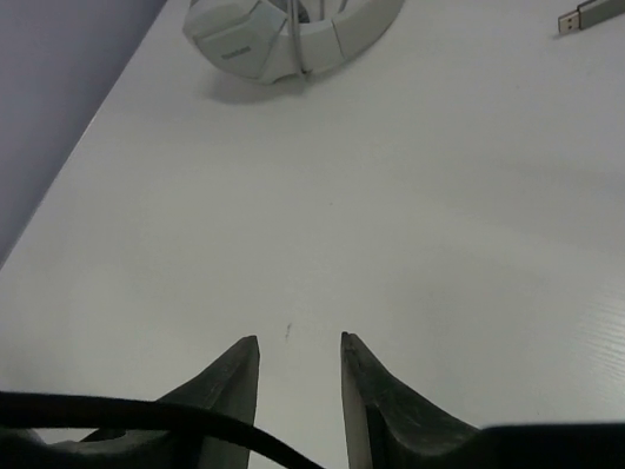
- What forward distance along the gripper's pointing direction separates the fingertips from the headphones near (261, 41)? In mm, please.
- 320 millimetres.
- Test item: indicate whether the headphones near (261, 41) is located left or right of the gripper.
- Left.
